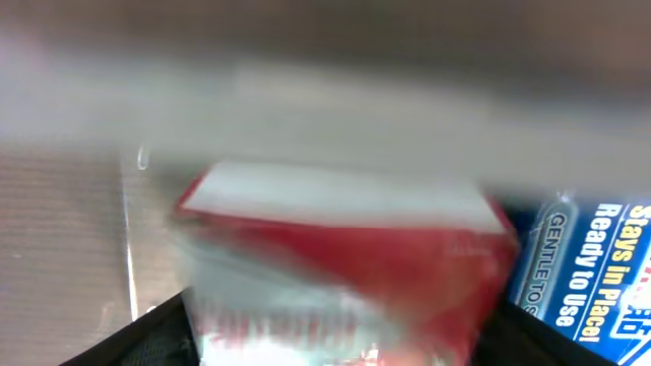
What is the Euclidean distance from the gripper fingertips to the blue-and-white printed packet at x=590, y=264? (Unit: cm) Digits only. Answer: 7.0
